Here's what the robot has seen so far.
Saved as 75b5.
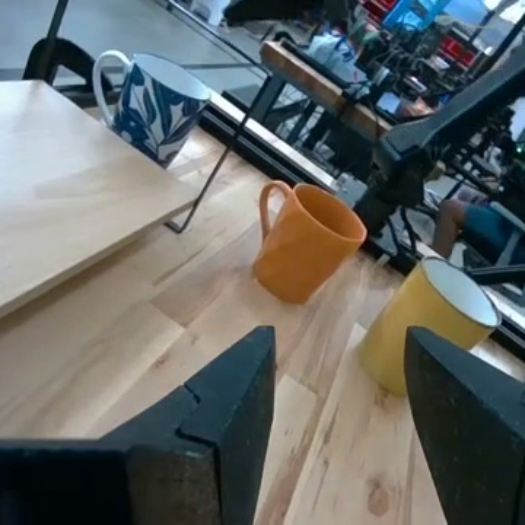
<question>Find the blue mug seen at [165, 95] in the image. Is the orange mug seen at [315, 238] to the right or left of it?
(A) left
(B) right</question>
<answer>B</answer>
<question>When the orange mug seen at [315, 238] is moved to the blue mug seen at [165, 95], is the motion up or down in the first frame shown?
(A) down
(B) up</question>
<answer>B</answer>
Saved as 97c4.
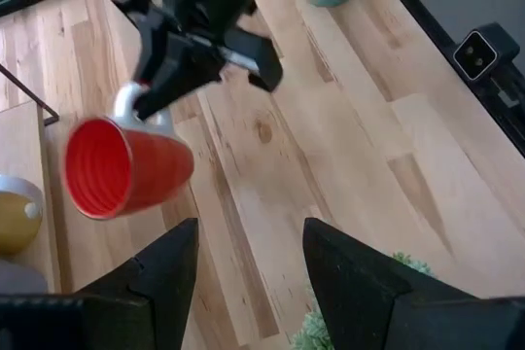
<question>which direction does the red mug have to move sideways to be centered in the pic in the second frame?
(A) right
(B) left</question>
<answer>A</answer>
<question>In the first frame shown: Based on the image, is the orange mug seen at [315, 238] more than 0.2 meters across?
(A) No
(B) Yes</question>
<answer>A</answer>
